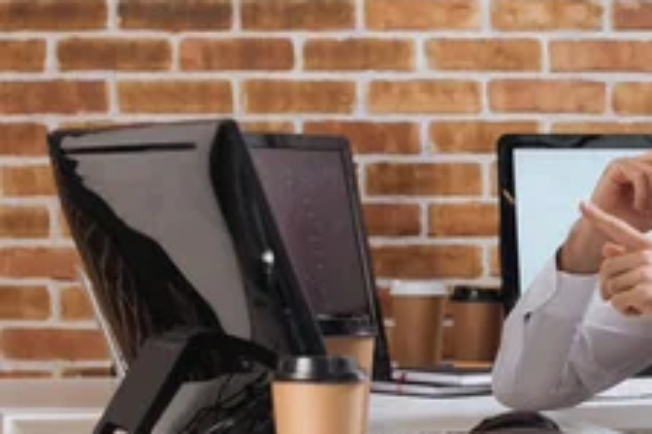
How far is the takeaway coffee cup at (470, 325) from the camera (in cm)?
335.4
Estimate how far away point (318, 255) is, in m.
3.164
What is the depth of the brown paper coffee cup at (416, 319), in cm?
332.2
